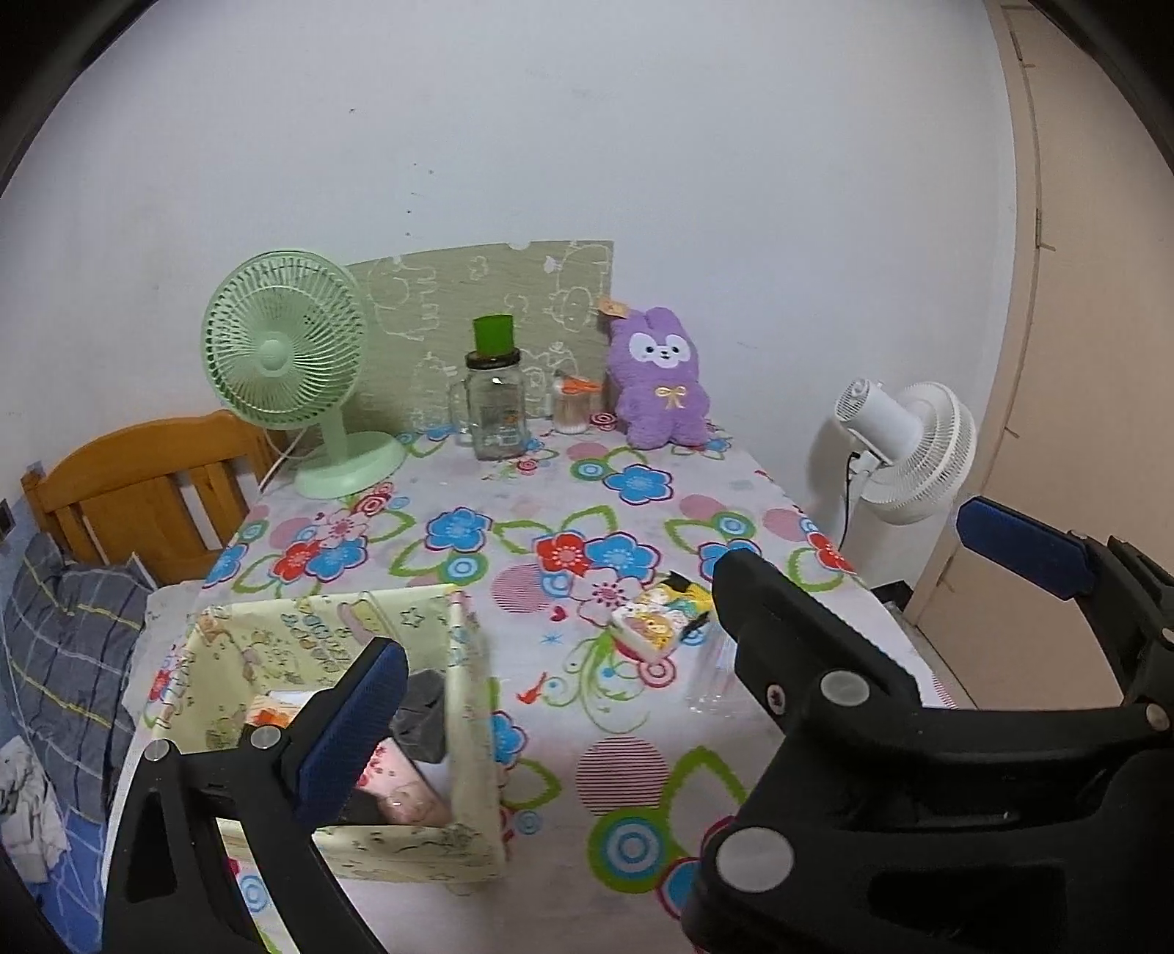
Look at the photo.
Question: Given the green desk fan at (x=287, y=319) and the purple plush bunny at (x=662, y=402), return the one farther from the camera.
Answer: The purple plush bunny.

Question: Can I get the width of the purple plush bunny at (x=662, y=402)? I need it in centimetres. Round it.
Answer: Around 12cm.

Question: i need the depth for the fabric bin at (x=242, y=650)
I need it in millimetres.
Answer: Around 241mm.

